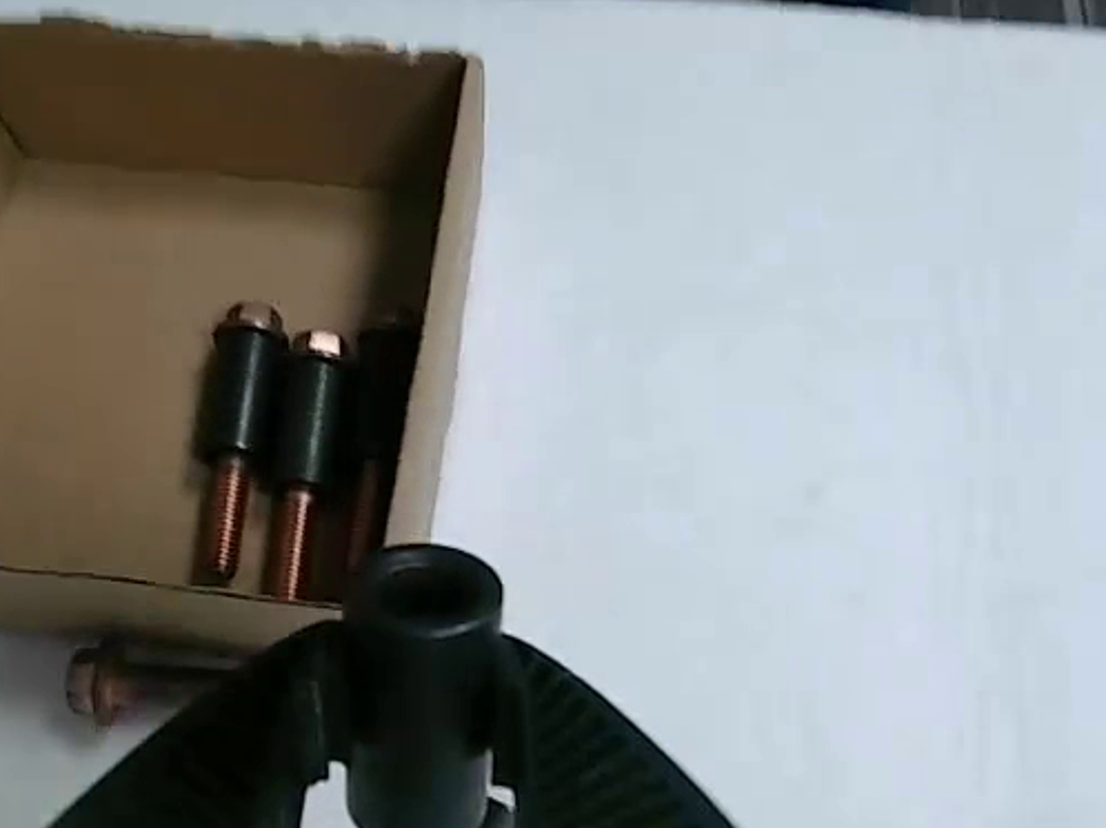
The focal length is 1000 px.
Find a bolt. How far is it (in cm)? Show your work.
Position in the image: (236, 425)
Endpoints: (201, 436), (267, 447)
Size in pixels = √((267 - 201)² + (447 - 436)²) = 67 px
Real size ≈ 1.8 cm
Depth = focal length · real size / size in pixels = 1000 · 1.8 / 67 = 26.9 cm
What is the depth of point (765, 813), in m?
0.24
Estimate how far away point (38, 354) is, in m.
0.30
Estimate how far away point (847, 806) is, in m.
0.24
